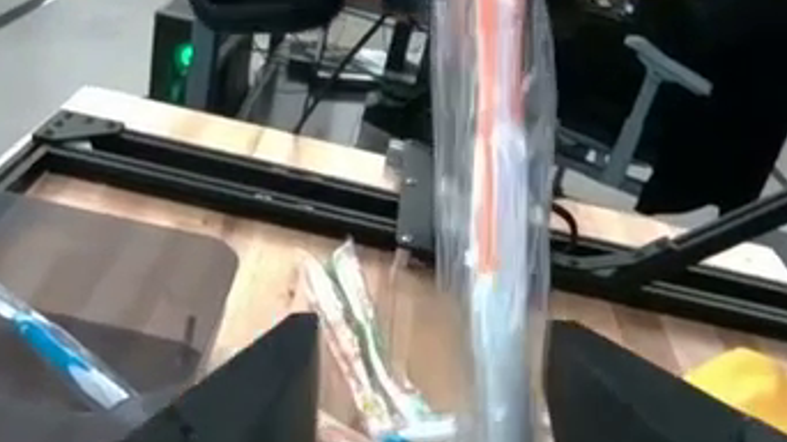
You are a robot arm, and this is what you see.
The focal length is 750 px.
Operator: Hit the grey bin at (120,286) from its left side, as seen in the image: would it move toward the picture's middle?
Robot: yes
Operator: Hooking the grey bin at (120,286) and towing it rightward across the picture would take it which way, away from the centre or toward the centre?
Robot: toward the centre
